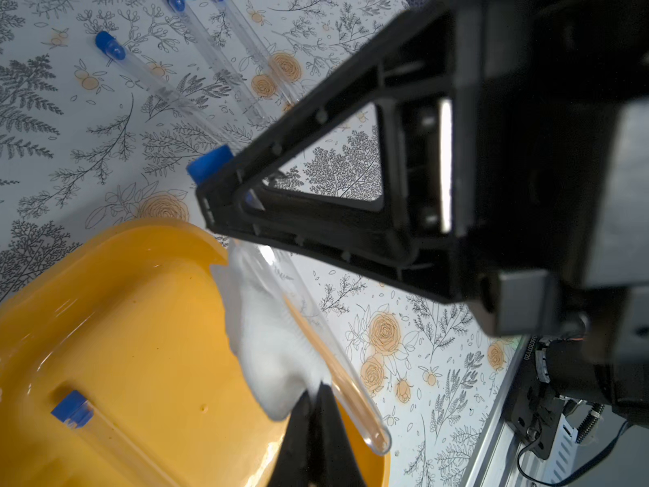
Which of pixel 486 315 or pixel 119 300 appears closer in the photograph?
pixel 486 315

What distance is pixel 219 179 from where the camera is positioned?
79 mm

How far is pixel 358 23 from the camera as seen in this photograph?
1.283ft

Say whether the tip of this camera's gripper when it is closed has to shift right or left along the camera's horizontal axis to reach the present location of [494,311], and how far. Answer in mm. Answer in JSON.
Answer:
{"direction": "right", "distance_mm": 42}

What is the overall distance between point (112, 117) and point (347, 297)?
268 mm

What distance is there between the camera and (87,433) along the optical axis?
0.176 meters

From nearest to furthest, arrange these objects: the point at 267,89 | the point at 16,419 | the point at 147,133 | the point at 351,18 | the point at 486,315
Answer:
the point at 486,315 → the point at 16,419 → the point at 147,133 → the point at 267,89 → the point at 351,18

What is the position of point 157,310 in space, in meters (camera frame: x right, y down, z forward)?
(-0.132, 0.050, 0.209)

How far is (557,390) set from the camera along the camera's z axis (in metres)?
0.347

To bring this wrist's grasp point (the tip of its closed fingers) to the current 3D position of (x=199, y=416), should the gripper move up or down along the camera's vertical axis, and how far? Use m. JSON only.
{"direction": "down", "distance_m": 0.074}

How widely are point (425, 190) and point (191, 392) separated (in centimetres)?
22.3

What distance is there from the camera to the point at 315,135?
0.223 ft

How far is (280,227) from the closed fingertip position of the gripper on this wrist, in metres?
0.056

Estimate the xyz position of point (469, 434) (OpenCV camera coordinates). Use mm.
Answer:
(155, 193, 304)

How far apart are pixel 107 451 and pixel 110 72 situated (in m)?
0.289

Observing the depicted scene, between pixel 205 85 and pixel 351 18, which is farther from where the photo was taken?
pixel 351 18

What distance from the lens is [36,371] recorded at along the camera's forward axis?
0.170m

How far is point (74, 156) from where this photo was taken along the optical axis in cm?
21.3

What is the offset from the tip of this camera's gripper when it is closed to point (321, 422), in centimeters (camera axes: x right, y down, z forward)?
(0.4, -0.3, -1.9)

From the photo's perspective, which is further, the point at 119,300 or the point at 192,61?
the point at 192,61

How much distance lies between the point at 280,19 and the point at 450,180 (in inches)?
14.79

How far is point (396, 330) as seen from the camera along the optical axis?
29.8 cm

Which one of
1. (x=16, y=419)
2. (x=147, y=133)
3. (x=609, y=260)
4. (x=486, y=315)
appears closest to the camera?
(x=609, y=260)

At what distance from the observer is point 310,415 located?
0.079m

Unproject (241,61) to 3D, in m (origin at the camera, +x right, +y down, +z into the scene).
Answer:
(-0.092, -0.189, 0.298)

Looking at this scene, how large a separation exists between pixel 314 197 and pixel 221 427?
20.0cm

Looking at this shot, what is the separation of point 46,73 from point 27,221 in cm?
12.3
